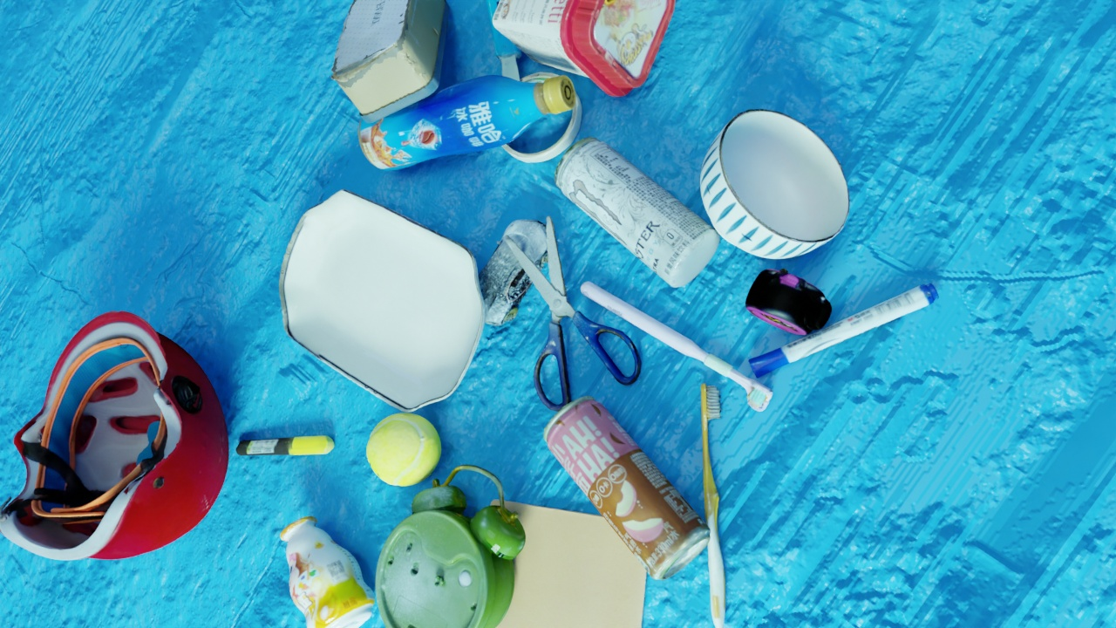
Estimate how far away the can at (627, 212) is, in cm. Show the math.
Opposite edges: (568, 150), (705, 267)
Actual span: about 15.2 cm
Apparent span = sqrt((705 - 568)^2 + (267 - 150)^2) = 180 px
Focal length: about 800 px
Depth = focal length * actual span / apparent span = 800 * 15.2 / 180 = 67.6 cm
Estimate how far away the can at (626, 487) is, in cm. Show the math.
Opposite edges: (562, 407), (688, 562)
Actual span: about 15.7 cm
Apparent span = sqrt((688 - 562)^2 + (562 - 407)^2) = 200 px
Depth = focal length * actual span / apparent span = 800 * 15.7 / 200 = 62.8 cm
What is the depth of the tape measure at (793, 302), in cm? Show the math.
Opposite edges: (752, 284), (827, 322)
Actual span: about 6.4 cm
Apparent span = sqrt((827 - 752)^2 + (322 - 284)^2) = 84 px
Depth = focal length * actual span / apparent span = 800 * 6.4 / 84 = 61.0 cm
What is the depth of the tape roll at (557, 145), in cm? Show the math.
Opposite edges: (555, 74), (529, 163)
Actual span: about 8.8 cm
Apparent span = sqrt((555 - 529)^2 + (163 - 74)^2) = 93 px
Depth = focal length * actual span / apparent span = 800 * 8.8 / 93 = 75.7 cm
